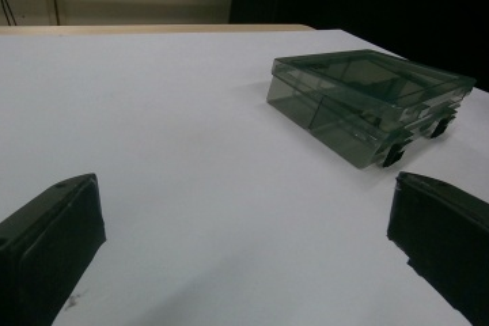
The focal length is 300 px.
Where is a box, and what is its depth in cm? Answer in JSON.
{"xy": [371, 99], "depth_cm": 23.8}
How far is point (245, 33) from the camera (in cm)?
51.3
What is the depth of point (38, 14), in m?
1.266
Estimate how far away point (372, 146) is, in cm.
24.4
